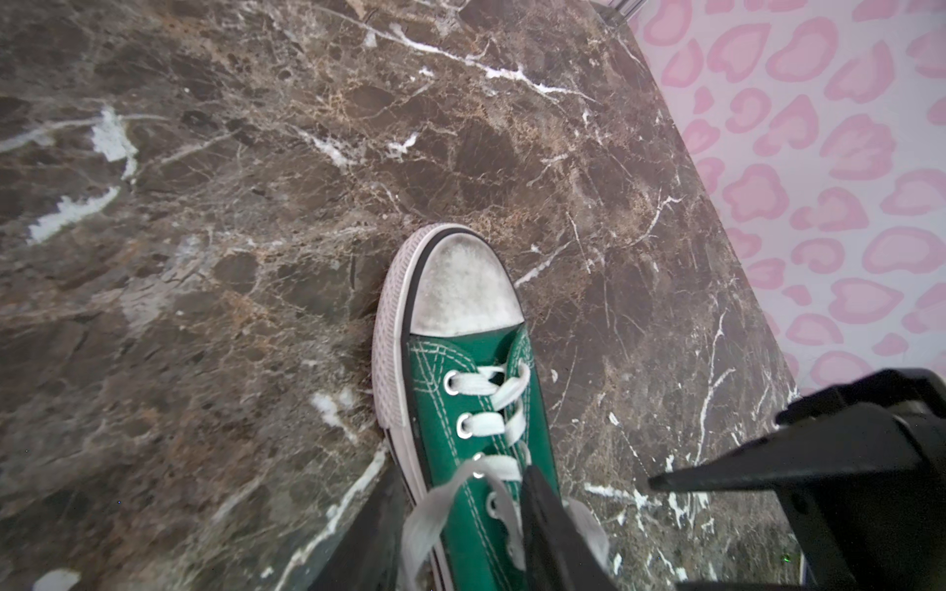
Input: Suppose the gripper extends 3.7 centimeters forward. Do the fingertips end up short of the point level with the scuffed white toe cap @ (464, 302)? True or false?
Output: True
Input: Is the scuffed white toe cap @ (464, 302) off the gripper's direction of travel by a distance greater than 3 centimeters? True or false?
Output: False
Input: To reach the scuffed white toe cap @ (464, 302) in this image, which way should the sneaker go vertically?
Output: Up
